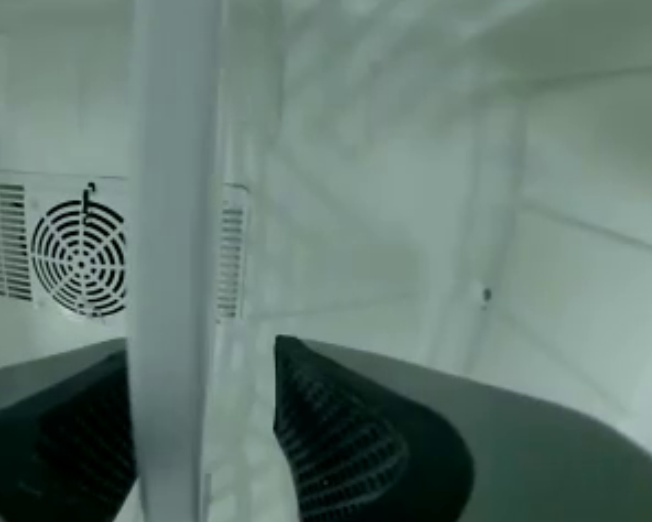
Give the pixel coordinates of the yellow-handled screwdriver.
Not found.
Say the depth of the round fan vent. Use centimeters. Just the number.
17.9
